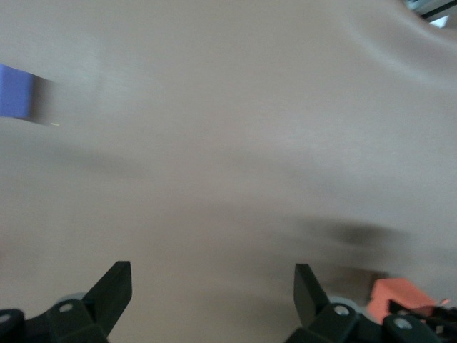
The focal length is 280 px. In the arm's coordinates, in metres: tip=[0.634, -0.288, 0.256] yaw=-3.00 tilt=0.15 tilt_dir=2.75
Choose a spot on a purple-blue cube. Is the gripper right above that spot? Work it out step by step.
Purple-blue cube: at (16, 82)
Going straight down, the gripper lands at: (202, 188)
Error right in the image ≈ -0.221 m
Error up in the image ≈ 0.149 m
Image right, in the arm's axes = (cos(yaw), sin(yaw)) = (cos(-3.00), sin(-3.00)) = (-0.990, -0.141)
Image up, in the arm's axes = (-sin(yaw), cos(yaw)) = (0.141, -0.990)
Move = error right * image right + error up * image up = -0.221 * (-0.990, -0.141) + 0.149 * (0.141, -0.990) = (0.240, -0.116) m
Target = tip + move = (0.634, -0.288) + (0.240, -0.116) = (0.874, -0.404) m
Distance to move = sqrt(0.240^2 + (-0.116)^2) = 0.267 m
Lined up (within 0.02 m)? 0.267 >= 0.02, so no
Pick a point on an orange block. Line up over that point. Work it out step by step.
Orange block: at (398, 289)
Going straight down, the gripper lands at: (202, 188)
Error right in the image ≈ 0.301 m
Error up in the image ≈ -0.165 m
Image right, in the arm's axes = (cos(yaw), sin(yaw)) = (cos(-3.00), sin(-3.00)) = (-0.990, -0.141)
Image up, in the arm's axes = (-sin(yaw), cos(yaw)) = (0.141, -0.990)
Move = error right * image right + error up * image up = 0.301 * (-0.990, -0.141) + (-0.165) * (0.141, -0.990) = (-0.321, 0.121) m
Target = tip + move = (0.634, -0.288) + (-0.321, 0.121) = (0.313, -0.167) m
Distance to move = sqrt((-0.321)^2 + 0.121^2) = 0.343 m
Lined up to begin with (within 0.02 m)? 0.343 >= 0.02, so no
